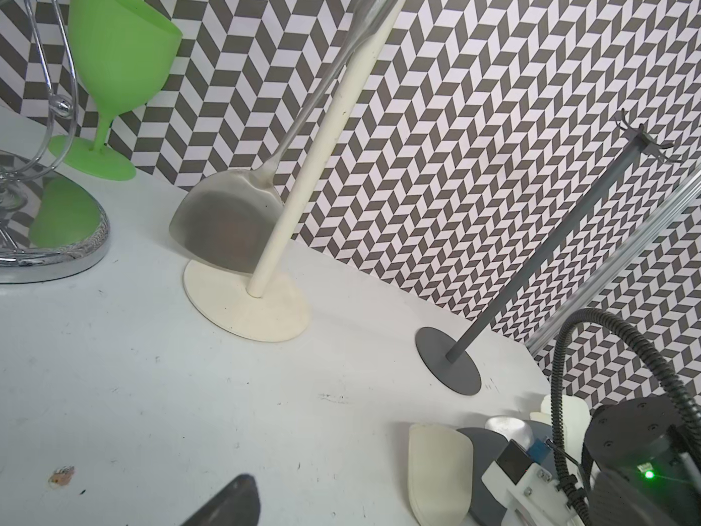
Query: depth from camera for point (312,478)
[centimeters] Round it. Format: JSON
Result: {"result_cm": 30}
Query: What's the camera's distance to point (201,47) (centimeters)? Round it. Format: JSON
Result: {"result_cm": 46}
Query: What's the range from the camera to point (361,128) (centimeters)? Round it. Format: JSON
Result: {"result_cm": 53}
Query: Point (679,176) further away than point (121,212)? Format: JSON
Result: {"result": true}
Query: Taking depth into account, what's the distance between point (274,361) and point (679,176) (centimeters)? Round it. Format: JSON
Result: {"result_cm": 92}
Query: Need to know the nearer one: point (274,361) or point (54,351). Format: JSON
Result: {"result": "point (54,351)"}
